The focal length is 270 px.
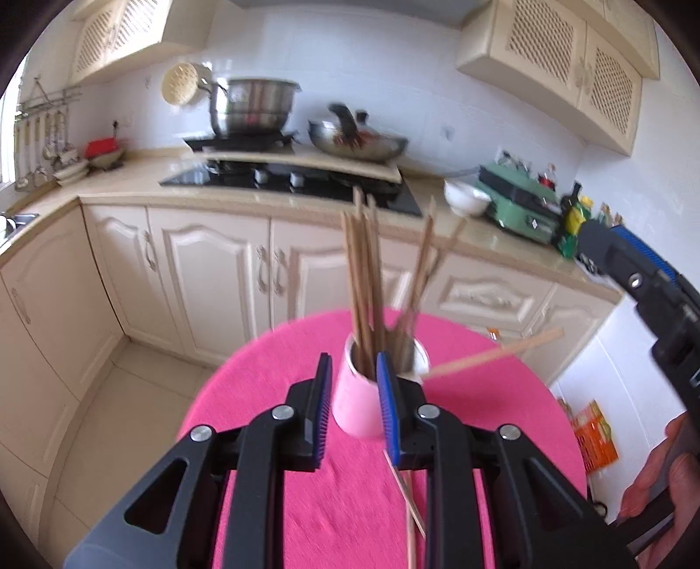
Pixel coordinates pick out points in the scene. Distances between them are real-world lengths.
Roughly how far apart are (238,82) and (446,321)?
0.79m

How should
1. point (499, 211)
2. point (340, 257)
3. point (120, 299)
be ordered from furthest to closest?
point (120, 299) → point (499, 211) → point (340, 257)

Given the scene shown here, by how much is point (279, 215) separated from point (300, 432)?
0.56 metres

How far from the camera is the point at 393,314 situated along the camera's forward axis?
0.46m

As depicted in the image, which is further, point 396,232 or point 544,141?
point 544,141

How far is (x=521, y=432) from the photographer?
0.06 m

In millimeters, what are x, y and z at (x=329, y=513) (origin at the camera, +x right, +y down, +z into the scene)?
(-22, 213, 196)

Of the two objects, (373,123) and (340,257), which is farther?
(373,123)

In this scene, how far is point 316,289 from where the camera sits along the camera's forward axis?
2.290 ft

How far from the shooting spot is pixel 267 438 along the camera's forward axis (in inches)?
2.56

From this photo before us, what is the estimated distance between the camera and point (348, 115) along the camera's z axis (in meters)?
0.45

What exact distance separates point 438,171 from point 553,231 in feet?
1.74

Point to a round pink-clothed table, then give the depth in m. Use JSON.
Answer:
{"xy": [241, 394], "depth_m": 0.287}

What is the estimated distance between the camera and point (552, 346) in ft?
2.57

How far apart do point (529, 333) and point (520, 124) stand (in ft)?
2.81

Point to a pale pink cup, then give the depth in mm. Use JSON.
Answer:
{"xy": [359, 405], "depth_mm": 235}

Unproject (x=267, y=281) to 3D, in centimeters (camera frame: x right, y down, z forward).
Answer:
(-22.7, -3.2, 69.2)

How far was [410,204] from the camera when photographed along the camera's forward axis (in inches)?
26.97

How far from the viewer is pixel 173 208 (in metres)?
0.57
